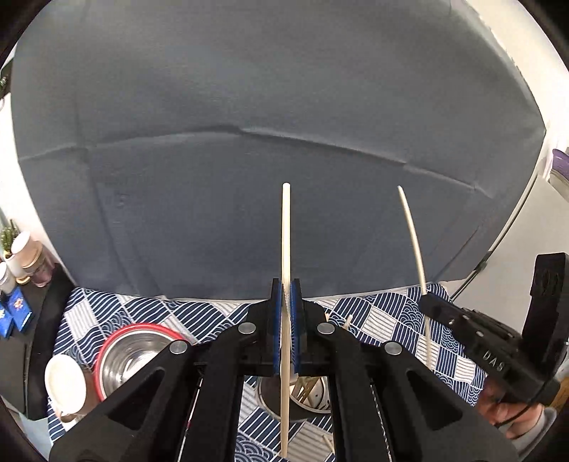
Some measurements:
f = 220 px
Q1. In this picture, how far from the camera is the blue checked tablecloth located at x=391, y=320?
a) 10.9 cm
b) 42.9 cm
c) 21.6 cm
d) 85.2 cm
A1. b

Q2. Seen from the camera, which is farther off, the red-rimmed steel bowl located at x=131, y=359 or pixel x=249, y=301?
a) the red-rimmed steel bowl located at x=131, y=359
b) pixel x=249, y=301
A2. b

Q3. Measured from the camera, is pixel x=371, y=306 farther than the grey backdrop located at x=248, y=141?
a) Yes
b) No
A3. a

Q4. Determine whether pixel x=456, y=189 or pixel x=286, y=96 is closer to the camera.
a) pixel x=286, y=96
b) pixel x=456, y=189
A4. a

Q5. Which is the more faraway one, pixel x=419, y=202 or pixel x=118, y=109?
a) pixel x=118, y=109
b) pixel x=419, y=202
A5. b

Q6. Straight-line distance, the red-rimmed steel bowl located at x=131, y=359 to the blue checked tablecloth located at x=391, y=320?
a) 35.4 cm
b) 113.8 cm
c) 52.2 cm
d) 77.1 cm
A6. c

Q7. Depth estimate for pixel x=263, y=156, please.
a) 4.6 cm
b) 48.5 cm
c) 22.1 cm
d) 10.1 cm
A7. c

